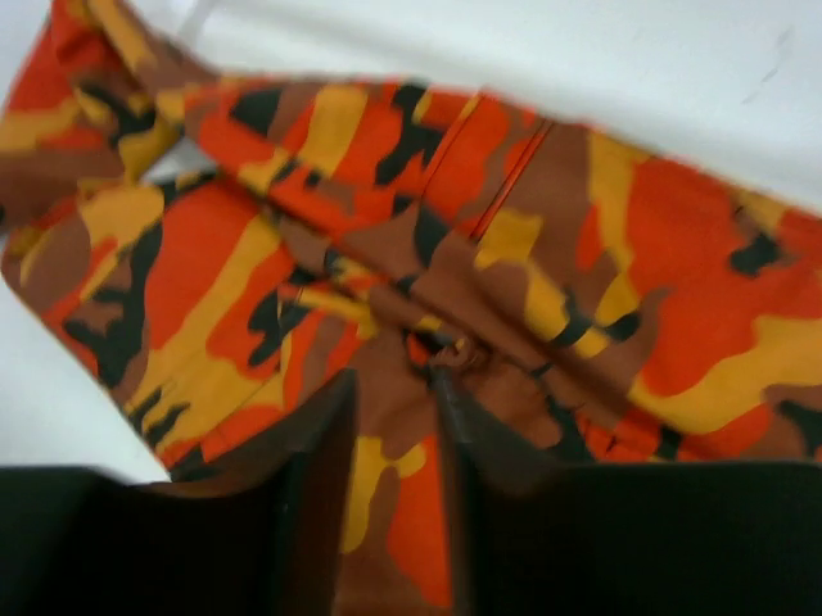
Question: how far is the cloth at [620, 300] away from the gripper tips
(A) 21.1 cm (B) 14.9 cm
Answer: A

